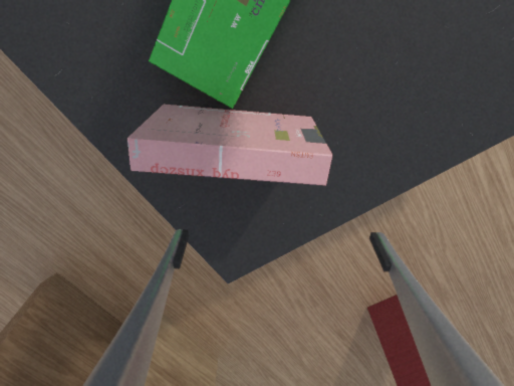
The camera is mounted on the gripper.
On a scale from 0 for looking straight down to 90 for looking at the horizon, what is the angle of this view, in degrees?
29
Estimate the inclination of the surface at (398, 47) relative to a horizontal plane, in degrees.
0
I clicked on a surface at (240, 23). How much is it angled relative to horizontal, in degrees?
0
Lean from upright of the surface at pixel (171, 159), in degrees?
90
